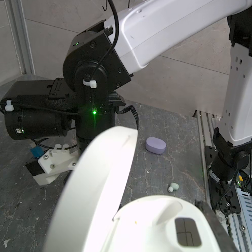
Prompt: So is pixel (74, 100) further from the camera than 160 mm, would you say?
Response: Yes

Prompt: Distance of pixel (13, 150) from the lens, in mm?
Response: 475 mm

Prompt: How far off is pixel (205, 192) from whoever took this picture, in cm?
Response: 40.8 cm

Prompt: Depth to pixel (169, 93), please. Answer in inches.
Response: 27.3 in

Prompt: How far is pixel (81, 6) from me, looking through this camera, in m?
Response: 0.620 m

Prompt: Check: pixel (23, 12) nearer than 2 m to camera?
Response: Yes

